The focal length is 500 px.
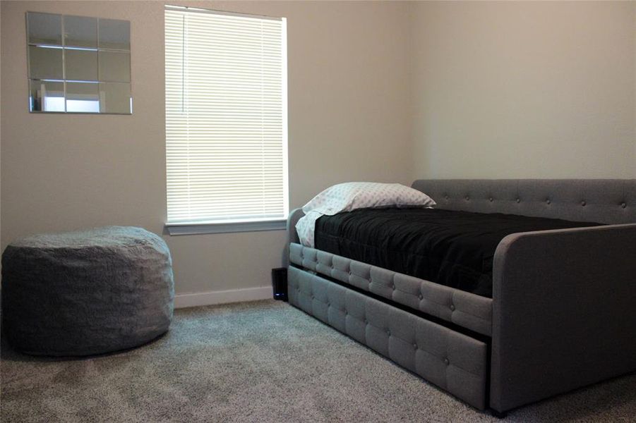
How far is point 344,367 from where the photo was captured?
2.18 metres

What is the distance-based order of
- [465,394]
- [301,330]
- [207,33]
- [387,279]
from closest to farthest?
[465,394], [387,279], [301,330], [207,33]

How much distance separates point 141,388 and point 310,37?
8.51ft

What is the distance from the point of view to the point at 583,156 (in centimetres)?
252

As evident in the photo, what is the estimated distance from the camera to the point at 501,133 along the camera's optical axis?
304cm

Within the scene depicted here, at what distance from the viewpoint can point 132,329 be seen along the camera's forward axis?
7.90ft

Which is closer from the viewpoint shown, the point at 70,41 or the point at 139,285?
the point at 139,285

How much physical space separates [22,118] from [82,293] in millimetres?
1230

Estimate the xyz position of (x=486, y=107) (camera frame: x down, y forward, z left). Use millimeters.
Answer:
(-655, 3150, -1061)

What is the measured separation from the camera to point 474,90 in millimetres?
3256

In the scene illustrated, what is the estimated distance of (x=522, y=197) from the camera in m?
2.75

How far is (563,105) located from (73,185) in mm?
2795

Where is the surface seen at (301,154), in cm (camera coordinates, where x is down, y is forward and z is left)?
(-41, 358, 12)

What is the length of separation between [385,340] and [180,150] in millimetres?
1890

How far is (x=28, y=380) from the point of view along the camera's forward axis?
2.07m

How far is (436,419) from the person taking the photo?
1.70 m

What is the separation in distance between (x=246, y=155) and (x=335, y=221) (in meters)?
0.99

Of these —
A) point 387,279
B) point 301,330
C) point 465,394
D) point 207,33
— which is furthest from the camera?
point 207,33

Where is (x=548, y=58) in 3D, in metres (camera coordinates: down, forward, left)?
(-0.83, 2.70, -1.24)

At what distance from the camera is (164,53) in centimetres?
318

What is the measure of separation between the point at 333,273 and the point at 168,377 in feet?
3.40

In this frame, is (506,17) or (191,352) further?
(506,17)
